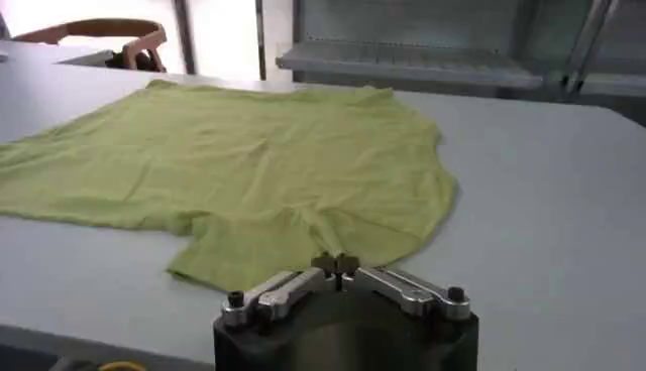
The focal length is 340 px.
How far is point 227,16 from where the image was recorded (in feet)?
5.30

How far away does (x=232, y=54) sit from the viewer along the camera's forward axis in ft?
5.46

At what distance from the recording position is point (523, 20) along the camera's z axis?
121.3 cm

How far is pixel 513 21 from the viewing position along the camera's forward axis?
1221mm

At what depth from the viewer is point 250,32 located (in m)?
1.61

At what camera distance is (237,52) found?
1.65 meters

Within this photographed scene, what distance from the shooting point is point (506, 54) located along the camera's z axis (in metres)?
1.26

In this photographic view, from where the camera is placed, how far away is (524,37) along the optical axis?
4.036ft
